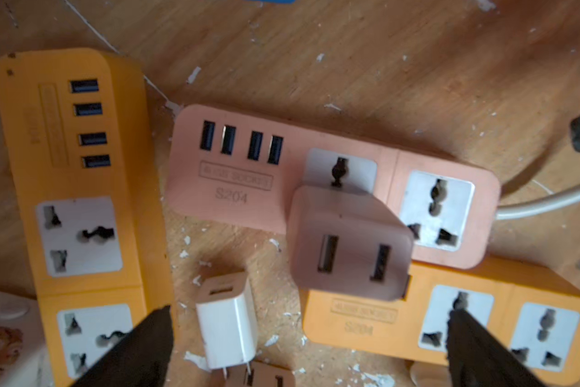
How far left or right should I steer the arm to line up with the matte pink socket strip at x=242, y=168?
left: 2.9 centimeters

